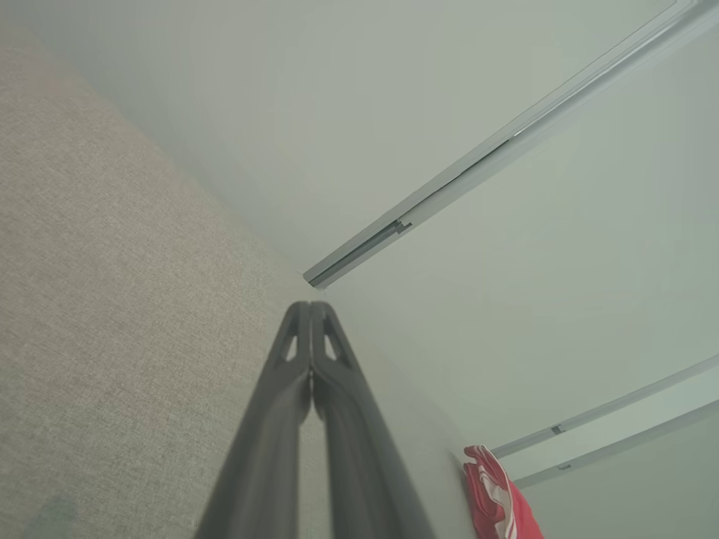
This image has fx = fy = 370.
depth check: the point at (x=289, y=287) vs the point at (x=543, y=82), which is farther
The point at (x=543, y=82) is farther.

depth check: the point at (x=581, y=90) vs the point at (x=207, y=391), which is farther
The point at (x=581, y=90) is farther.

depth check: the point at (x=72, y=326) vs the point at (x=615, y=88), which is farther
The point at (x=615, y=88) is farther.

